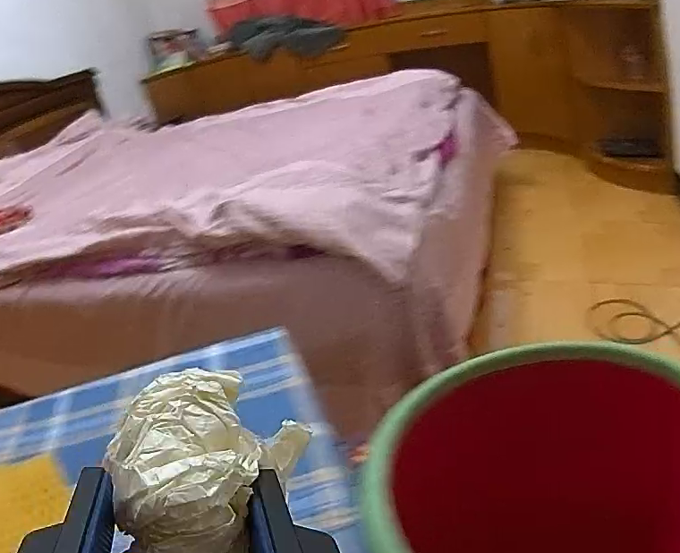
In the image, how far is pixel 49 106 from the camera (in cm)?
264.4

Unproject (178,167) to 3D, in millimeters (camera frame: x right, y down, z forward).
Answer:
(-467, -330, 1579)

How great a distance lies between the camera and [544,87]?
2635 millimetres

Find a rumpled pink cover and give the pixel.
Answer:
(215,195)

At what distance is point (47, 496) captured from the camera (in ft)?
0.905

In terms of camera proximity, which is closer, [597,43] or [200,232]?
[200,232]

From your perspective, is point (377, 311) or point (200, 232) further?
point (200, 232)

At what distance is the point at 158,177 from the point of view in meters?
1.545

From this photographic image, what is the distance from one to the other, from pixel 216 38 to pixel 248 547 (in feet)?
12.784

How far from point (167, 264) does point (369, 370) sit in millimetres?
425

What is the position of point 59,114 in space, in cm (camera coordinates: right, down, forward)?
(-147.5, -93.4, 266.9)

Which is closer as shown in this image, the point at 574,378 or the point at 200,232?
the point at 574,378

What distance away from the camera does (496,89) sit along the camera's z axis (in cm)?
284.0

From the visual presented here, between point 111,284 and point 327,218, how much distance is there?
48.6 centimetres

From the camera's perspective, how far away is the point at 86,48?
117.85 inches

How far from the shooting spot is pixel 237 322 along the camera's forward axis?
3.106 feet

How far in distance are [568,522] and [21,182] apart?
2289 mm

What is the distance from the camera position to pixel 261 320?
0.929 metres
